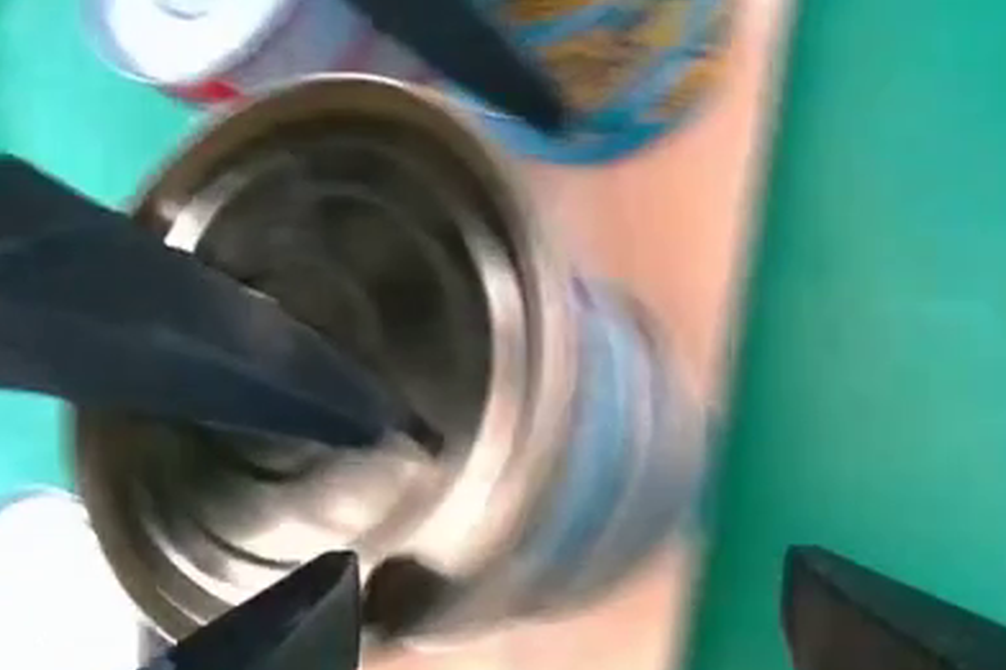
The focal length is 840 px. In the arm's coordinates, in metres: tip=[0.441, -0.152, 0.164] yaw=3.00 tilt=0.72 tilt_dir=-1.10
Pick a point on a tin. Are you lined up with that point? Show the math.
Tin: pixel (345, 196)
Going straight down, the gripper lands at: (763, 617)
Offset right in the picture ≈ -0.027 m
Offset up in the picture ≈ 0.057 m
Picture right, in the arm's axes = (cos(yaw), sin(yaw)) = (cos(3.00), sin(3.00)) = (-0.990, 0.141)
Picture up, in the arm's axes = (-sin(yaw), cos(yaw)) = (-0.141, -0.990)
Move = offset right × picture right + offset up × picture up = -0.027 × (-0.990, 0.141) + 0.057 × (-0.141, -0.990) = (0.019, -0.060) m
Goal = tip + move = (0.441, -0.152) + (0.019, -0.060) = (0.460, -0.212) m
Distance to move = √(0.019² + (-0.060)²) = 0.063 m
Lined up (within 0.02 m)? 0.063 ≥ 0.02, so no
